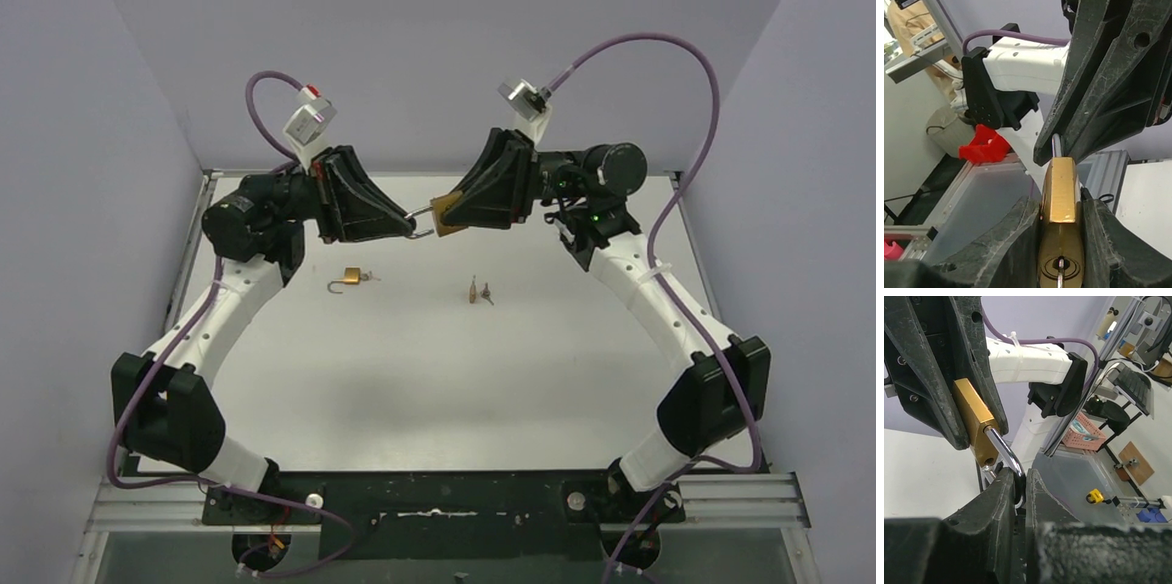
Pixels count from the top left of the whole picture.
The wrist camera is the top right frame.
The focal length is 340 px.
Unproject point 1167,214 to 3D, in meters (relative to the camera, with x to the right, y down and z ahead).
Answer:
(0.289, 0.145, 0.660)

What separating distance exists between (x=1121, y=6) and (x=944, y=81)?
5.127 feet

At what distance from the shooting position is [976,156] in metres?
1.12

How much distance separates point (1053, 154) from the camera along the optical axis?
17.6 centimetres

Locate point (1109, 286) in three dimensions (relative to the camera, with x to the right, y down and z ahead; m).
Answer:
(0.017, 0.030, 0.067)

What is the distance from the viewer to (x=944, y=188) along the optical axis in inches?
102.33

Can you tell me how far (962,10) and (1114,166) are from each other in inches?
20.20

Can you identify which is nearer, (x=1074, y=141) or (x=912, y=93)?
(x=1074, y=141)

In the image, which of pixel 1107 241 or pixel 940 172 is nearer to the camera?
pixel 1107 241

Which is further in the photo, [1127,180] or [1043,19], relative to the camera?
[1127,180]

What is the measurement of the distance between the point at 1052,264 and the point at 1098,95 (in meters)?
0.10

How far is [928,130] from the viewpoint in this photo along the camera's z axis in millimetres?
2780

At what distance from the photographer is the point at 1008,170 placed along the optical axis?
1.04 meters

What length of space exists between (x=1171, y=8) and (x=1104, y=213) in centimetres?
11.8

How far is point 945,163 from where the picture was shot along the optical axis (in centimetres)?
290.9

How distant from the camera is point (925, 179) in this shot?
2742mm

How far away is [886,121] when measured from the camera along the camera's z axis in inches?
100.18
